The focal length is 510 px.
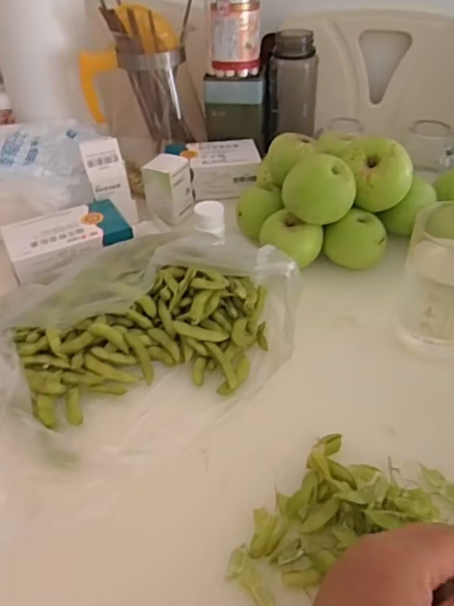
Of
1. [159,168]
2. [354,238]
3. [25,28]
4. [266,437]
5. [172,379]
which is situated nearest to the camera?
[266,437]

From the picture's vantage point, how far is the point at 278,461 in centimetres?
41.0

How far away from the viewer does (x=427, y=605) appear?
0.774 ft

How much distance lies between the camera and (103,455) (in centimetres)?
38.7

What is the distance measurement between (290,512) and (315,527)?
0.067ft

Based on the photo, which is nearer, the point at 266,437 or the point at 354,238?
the point at 266,437

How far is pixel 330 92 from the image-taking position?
791 millimetres

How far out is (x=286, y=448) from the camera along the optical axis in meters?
0.42

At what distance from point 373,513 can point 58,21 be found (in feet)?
2.47

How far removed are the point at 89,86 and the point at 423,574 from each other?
2.412 feet

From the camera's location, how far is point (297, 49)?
69.7 cm

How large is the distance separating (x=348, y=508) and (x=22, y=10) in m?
0.76

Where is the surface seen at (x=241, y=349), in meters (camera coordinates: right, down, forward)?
(0.014, 0.044, 0.484)

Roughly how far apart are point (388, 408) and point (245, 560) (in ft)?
0.58

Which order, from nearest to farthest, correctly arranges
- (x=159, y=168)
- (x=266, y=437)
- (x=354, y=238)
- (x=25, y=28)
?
1. (x=266, y=437)
2. (x=354, y=238)
3. (x=159, y=168)
4. (x=25, y=28)

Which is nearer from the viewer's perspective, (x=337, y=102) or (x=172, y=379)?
(x=172, y=379)

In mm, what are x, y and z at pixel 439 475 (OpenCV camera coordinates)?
(159, 130, 383)

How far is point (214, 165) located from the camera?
70.9cm

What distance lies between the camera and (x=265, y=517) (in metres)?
0.36

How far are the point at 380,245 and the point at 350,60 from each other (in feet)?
1.19

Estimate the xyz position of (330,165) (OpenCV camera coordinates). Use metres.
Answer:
(0.108, -0.143, 0.529)

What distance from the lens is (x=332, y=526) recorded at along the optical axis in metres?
0.35
